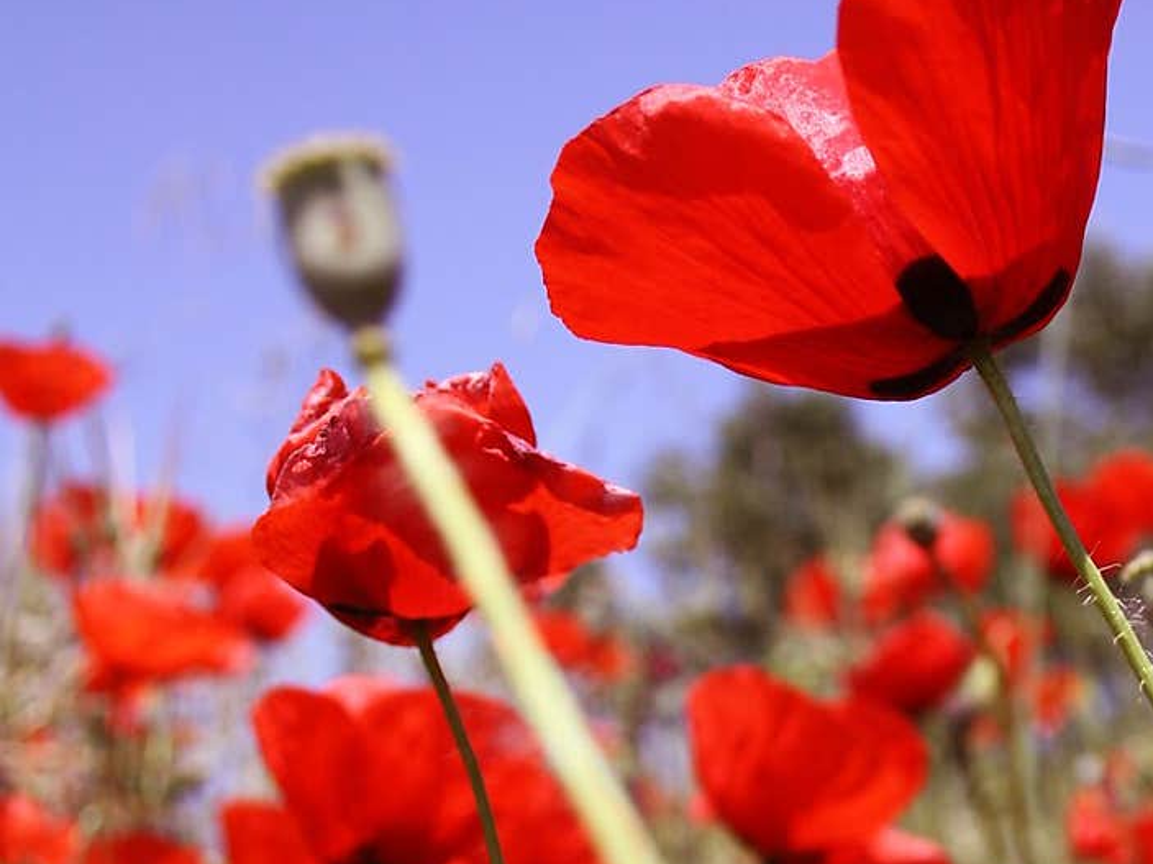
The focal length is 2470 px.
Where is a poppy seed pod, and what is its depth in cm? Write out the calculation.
Location: (341, 223)
Opposite edges: (315, 136), (369, 325)
Span in pixels = sqrt((369 - 315)^2 + (325 - 136)^2) = 197 px
True span ≈ 1.5 cm
Distance = focal length * true span / span in pixels = 2470 * 1.5 / 197 = 18.8 cm
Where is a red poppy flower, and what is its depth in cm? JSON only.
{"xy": [865, 163], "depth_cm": 28.4}
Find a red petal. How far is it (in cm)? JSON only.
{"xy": [989, 77], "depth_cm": 25.7}
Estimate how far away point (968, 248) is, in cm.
27.1
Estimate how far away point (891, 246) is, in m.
0.28
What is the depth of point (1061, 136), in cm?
25.8
